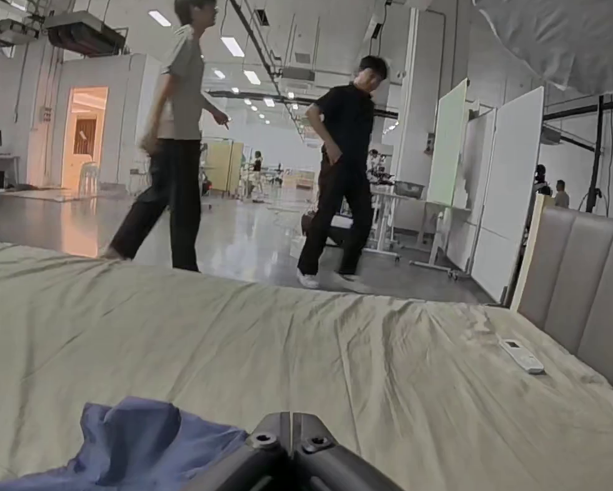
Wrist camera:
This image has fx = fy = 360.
Input: How far is pixel column 472, row 263 from pixel column 97, row 30? Use m. Digits only.
Output: 7.29
Input: is pixel column 472, row 263 more distant from the lens than pixel column 72, row 311
Output: yes
Input: how far is it pixel column 72, row 311 to pixel column 132, row 197
Use m. Digits only.
Output: 6.33
Input: Distance between pixel column 107, row 81 and pixel column 214, row 204 please
Use m. Digits only.
Output: 3.61
